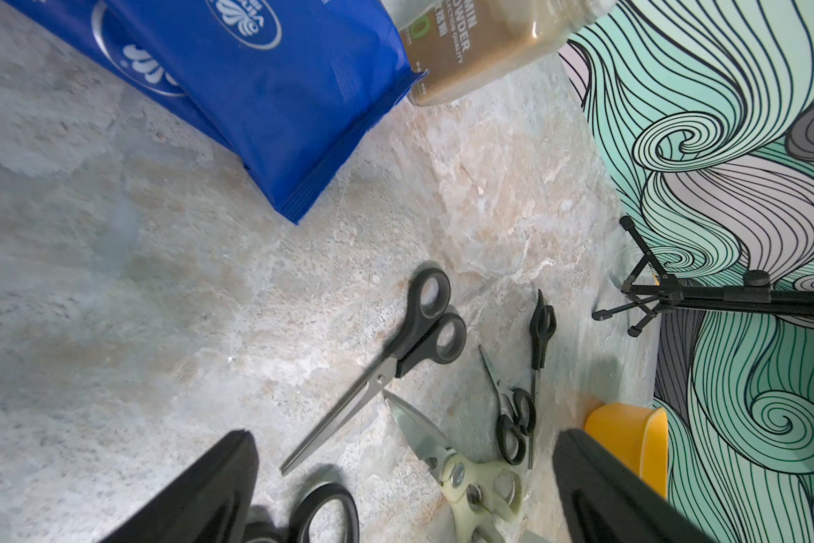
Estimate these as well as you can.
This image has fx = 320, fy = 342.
- Given the gripper's current pointing direction, how far ahead of the fingertips is the blue pouch at <275, 63> (centimeters)? Leave out the unit.
= 7.6
- Is the fingertip distance to the small black scissors at <516, 403> shorter than 12 centimeters?
= no
- How far does the arm still need to advance before the fingertips are even with the large scissors at <422, 342> (centimeters)? Leave out the unit.
= 9.6
- Do you need to move left to be aligned with the blue pouch at <275, 63>?
= yes
- vertical gripper-frame offset to the blue pouch at <275, 63> (centimeters)? Leave out the unit. Count down as positive.
= -9.9
- Is the large scissors at <422, 342> right of the gripper or left of it?
= right
